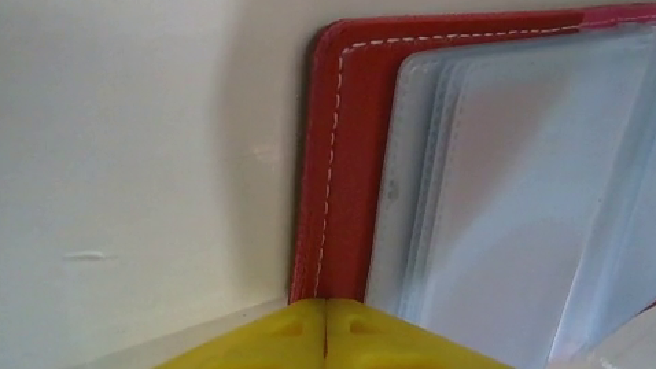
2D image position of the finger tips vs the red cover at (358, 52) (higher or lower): lower
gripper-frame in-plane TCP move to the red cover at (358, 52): right: 4 millimetres; up: 49 millimetres
